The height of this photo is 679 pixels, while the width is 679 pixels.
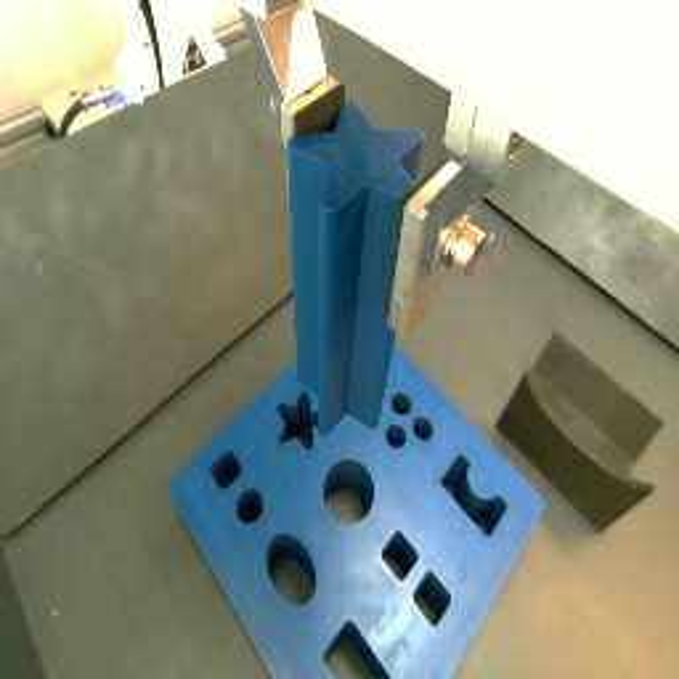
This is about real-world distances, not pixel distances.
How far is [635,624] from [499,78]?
428 millimetres

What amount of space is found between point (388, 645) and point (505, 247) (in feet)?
1.426

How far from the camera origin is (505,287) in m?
0.541

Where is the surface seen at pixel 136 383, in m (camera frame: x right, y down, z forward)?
(-0.197, 0.031, 0.417)

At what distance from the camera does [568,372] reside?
45.4cm

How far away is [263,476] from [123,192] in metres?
0.248

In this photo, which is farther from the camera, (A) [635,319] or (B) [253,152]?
(A) [635,319]

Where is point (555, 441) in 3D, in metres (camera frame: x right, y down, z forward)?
(0.212, 0.070, 0.390)

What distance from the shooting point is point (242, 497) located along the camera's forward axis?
34.9 cm

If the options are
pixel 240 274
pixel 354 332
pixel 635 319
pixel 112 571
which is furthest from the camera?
pixel 635 319

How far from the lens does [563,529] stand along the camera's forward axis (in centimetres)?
39.4

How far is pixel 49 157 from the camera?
14.49 inches

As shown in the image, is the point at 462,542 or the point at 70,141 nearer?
the point at 462,542

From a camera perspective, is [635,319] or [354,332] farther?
[635,319]

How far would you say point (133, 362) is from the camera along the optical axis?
41.5 centimetres

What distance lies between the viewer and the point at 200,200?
1.449 feet

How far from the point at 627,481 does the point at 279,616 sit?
0.299 m

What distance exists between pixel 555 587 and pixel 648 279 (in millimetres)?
328

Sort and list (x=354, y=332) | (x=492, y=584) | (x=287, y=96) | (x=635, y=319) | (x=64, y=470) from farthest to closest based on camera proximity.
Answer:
1. (x=635, y=319)
2. (x=64, y=470)
3. (x=492, y=584)
4. (x=354, y=332)
5. (x=287, y=96)

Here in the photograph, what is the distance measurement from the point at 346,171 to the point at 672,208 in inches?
3.11

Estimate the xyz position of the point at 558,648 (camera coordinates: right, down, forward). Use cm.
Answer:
(19.1, 19.4, 34.7)

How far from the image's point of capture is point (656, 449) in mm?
441

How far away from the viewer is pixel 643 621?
360 mm
